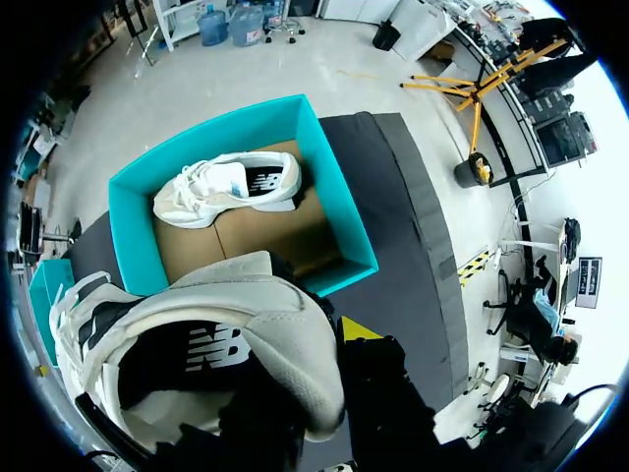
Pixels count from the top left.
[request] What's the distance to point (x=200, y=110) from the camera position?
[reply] 101.6 cm
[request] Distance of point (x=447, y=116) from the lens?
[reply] 149.3 cm
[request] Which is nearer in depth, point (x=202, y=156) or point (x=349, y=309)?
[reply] point (x=202, y=156)
